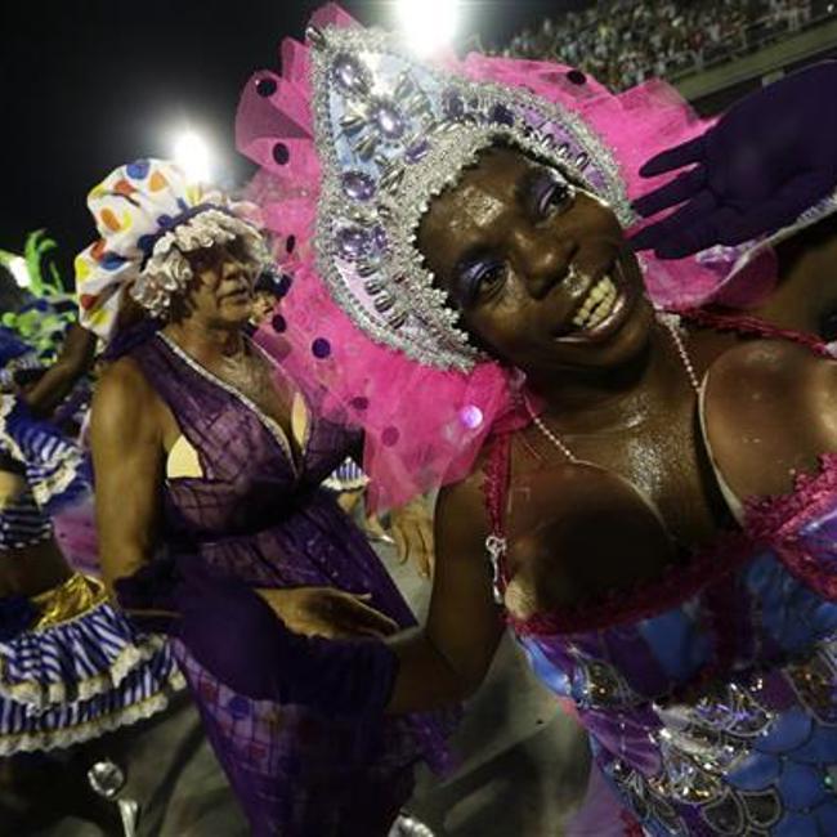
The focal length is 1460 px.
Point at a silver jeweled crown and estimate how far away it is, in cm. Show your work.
Pixel: (411, 166)
Opposite edges: (385, 344), (439, 71)
Apparent size = sqrt((439 - 385)^2 + (344 - 71)^2) = 278 px
Physical size ≈ 29.1 cm
Depth = focal length * physical size / apparent size = 1460 * 29.1 / 278 = 152.8 cm
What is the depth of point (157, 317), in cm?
238.7
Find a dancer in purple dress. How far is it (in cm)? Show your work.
Pixel: (237, 496)
Opposite edges: (124, 166), (350, 831)
Apparent size = sqrt((350 - 124)^2 + (831 - 166)^2) = 702 px
Physical size ≈ 107.8 cm
Depth = focal length * physical size / apparent size = 1460 * 107.8 / 702 = 224.2 cm
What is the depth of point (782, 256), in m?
1.465
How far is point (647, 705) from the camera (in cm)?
144.9
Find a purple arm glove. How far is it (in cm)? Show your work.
Pixel: (258, 640)
Opposite edges: (119, 581), (386, 699)
Apparent size = sqrt((386 - 119)^2 + (699 - 581)^2) = 292 px
Physical size ≈ 31.0 cm
Depth = focal length * physical size / apparent size = 1460 * 31.0 / 292 = 155.0 cm
